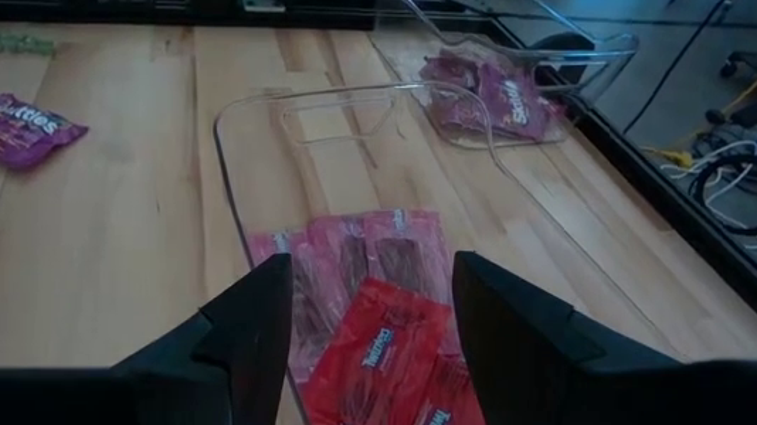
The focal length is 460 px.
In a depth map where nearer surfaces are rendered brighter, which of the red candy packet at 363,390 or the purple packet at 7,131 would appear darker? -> the purple packet
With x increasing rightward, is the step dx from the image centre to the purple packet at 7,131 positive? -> no
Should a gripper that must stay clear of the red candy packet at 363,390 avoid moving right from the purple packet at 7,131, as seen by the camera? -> yes
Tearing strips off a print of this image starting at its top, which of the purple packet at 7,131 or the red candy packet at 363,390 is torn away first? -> the purple packet
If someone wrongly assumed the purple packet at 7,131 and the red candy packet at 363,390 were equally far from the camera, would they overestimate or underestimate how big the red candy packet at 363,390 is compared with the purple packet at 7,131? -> overestimate
